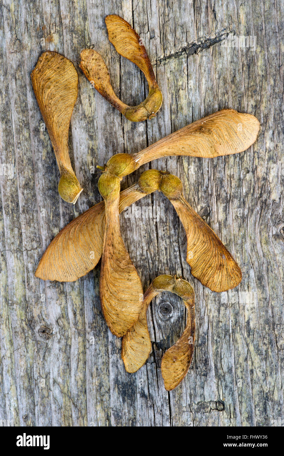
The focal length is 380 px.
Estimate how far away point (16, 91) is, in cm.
10.1
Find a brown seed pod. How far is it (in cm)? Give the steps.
Location: (92, 226)
Edges: (54, 239), (218, 239)
Size in the image = 218 - 54 = 164 px
True size ≈ 4.3 cm
Distance = focal length * true size / size in the image = 380 * 4.3 / 164 = 10.0 cm
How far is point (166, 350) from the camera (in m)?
0.103
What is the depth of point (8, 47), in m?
0.100
